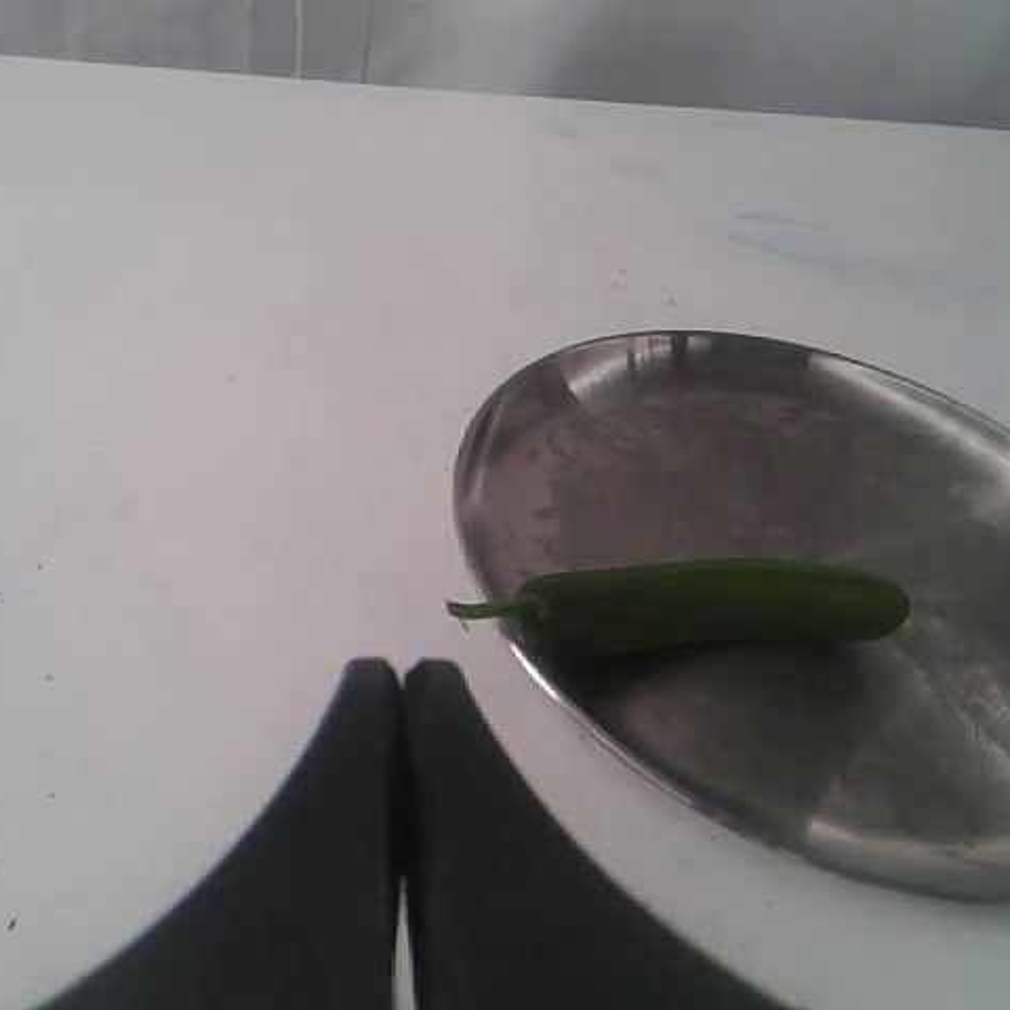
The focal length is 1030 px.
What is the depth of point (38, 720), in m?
0.258
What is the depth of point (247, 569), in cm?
31.2
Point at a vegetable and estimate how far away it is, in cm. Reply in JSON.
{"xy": [708, 602], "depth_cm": 30.2}
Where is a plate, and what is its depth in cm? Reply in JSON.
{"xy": [708, 423], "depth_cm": 41.6}
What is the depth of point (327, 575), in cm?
31.4
